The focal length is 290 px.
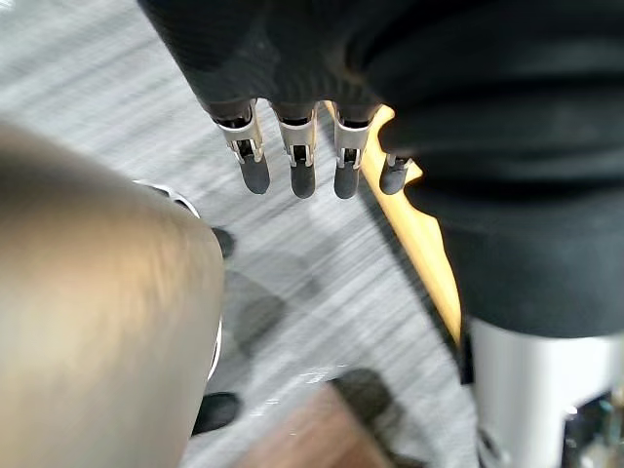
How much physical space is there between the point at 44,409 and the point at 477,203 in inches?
4.26

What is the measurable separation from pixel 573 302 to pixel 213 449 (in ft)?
2.233

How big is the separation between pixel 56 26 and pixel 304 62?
713 millimetres

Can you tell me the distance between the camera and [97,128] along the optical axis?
0.520m

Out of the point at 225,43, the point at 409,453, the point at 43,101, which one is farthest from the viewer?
the point at 409,453

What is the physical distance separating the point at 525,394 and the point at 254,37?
0.095m

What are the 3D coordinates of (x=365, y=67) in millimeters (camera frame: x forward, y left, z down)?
(61, -9, -36)

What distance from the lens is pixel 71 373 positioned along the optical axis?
0.076m

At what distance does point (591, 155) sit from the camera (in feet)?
0.147

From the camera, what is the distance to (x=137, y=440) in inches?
3.81

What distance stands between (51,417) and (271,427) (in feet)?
1.979

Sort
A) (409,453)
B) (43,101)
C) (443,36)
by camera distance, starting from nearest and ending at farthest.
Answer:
(443,36) < (43,101) < (409,453)

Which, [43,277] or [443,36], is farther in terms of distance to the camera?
[43,277]

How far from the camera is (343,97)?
0.286ft

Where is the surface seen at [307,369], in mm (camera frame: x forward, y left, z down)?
(607, 29, 260)

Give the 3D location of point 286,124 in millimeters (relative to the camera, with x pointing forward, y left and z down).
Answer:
(128, 15, -51)

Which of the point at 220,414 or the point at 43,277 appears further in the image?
the point at 220,414

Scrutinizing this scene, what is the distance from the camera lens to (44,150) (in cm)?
9.4

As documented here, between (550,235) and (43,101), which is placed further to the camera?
(43,101)

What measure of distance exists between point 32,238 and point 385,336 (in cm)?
64.7

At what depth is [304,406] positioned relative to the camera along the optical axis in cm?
57.9

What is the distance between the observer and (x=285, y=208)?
0.595 meters

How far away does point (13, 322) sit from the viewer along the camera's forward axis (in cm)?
6.7
